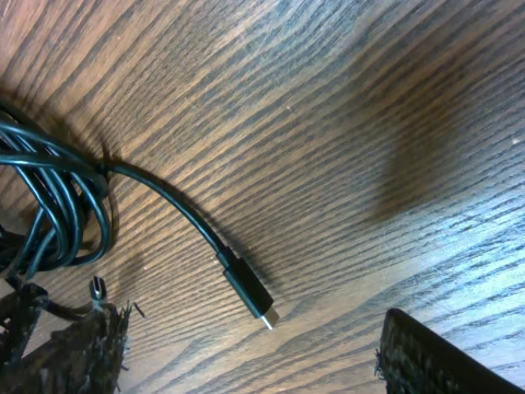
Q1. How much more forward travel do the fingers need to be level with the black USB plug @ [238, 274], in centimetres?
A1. 4.8

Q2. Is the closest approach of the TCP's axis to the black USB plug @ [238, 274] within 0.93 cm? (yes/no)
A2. no

